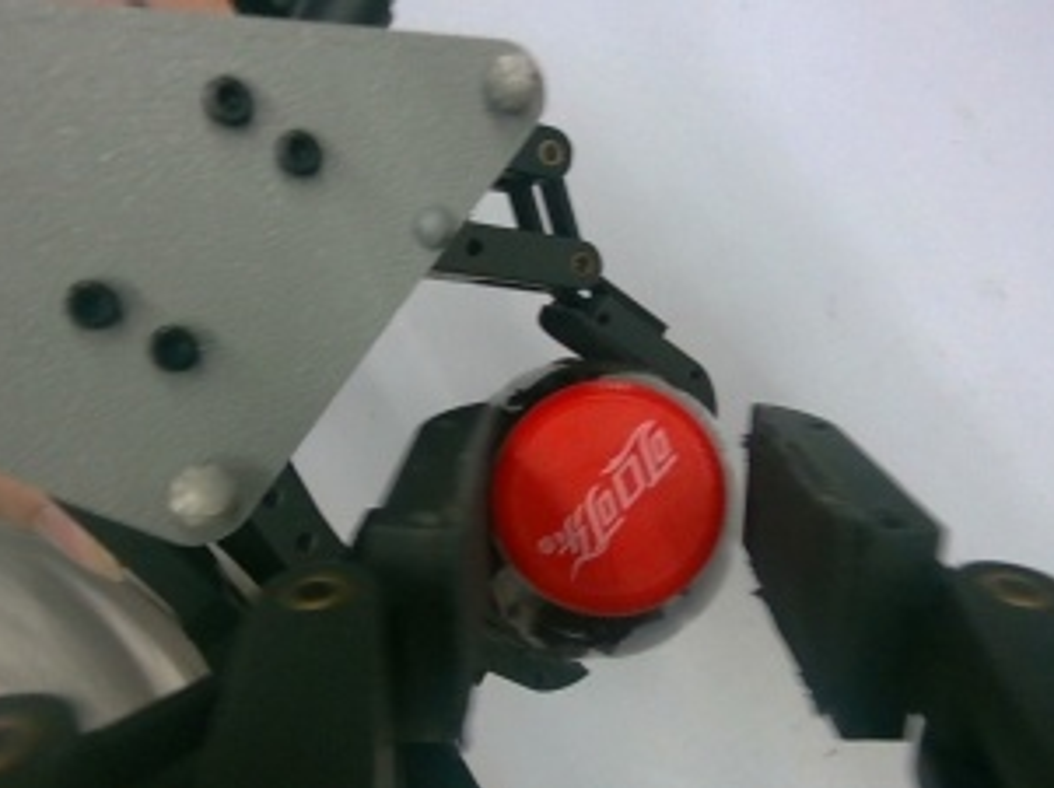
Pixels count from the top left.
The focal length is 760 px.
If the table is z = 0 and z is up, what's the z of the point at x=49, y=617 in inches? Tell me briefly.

The point at x=49, y=617 is 1.0in above the table.

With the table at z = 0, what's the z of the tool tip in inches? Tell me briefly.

The tool tip's height over the table is 7.6in.

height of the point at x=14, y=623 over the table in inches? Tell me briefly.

Relative to the table, the height of the point at x=14, y=623 is 1.3in.

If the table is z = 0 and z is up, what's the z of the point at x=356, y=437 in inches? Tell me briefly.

The point at x=356, y=437 is 0.0in above the table.

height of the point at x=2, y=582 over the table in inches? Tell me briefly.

Relative to the table, the height of the point at x=2, y=582 is 1.0in.

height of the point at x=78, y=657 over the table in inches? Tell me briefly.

The point at x=78, y=657 is 1.1in above the table.

